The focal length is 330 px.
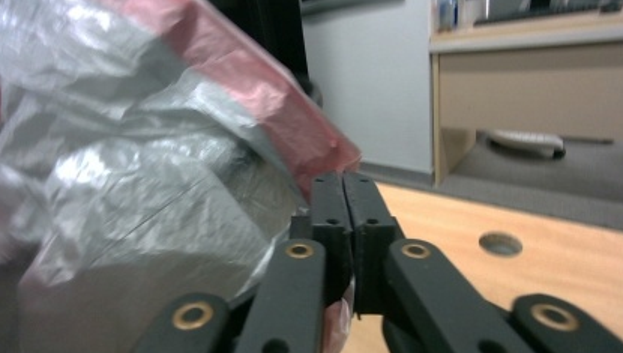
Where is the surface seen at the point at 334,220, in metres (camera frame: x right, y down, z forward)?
(0.006, 0.011, 0.082)

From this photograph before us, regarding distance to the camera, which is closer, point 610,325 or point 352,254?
point 352,254

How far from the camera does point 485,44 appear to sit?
50.92 inches

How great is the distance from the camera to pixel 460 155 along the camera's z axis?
1925 millimetres

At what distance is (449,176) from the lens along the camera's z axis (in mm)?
1803

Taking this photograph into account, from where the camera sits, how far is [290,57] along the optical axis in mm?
1645

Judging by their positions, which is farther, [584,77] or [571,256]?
[584,77]

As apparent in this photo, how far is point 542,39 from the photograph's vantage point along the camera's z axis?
45.80 inches

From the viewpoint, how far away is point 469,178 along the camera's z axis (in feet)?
5.764

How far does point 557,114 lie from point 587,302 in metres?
1.205

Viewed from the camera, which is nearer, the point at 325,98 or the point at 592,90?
the point at 592,90

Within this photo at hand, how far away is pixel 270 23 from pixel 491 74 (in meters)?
1.027

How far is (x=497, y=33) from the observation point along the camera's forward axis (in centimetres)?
127.1

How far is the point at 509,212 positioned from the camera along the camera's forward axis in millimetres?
476

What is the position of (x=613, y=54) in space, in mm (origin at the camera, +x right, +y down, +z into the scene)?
(995, -401, 1073)

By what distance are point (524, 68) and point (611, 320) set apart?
122.7 centimetres

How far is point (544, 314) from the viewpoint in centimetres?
5.4

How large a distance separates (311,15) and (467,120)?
0.974 m

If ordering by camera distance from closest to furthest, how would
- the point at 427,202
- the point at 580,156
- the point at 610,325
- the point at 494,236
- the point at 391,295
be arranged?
the point at 391,295 → the point at 610,325 → the point at 494,236 → the point at 427,202 → the point at 580,156

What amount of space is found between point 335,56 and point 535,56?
92.3 cm

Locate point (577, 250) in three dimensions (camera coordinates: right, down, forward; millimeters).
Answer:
(321, 89, 390)

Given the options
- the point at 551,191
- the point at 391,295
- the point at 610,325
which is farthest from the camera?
the point at 551,191

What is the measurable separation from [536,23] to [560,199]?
29.99 inches
